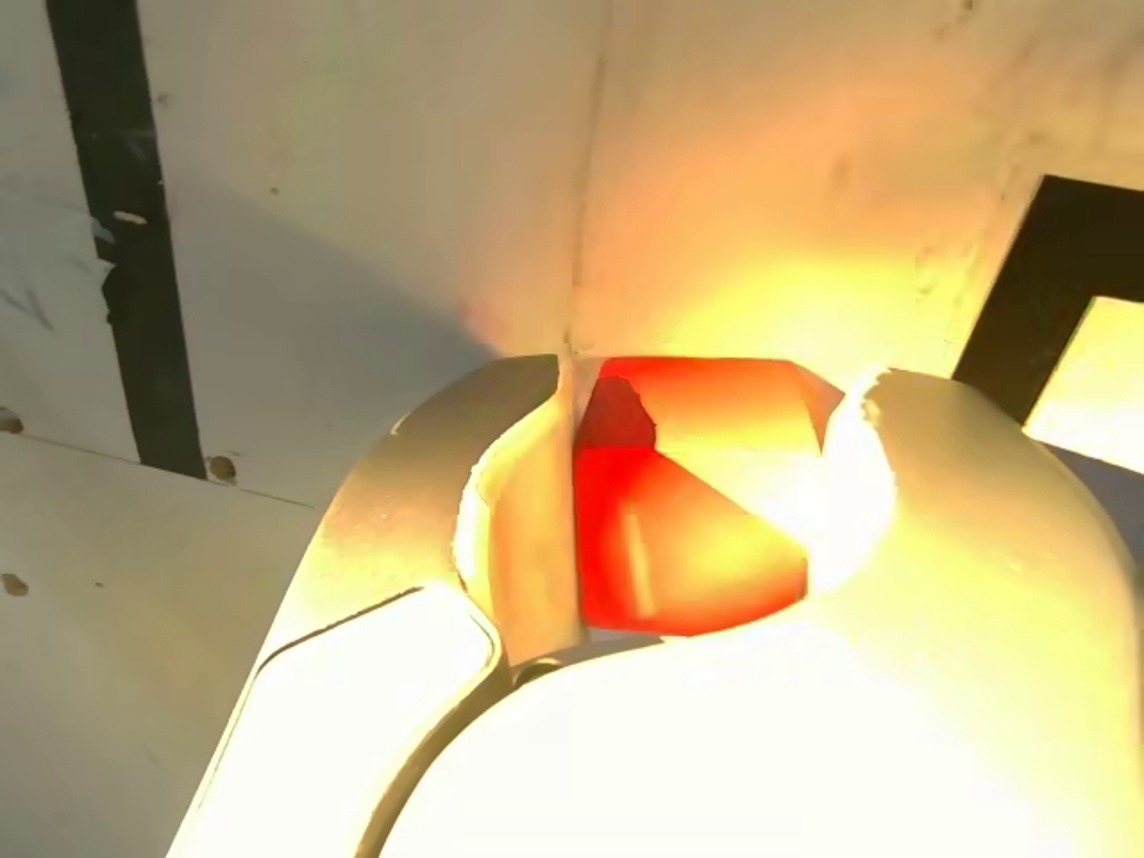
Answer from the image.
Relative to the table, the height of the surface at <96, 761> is 0.000m.
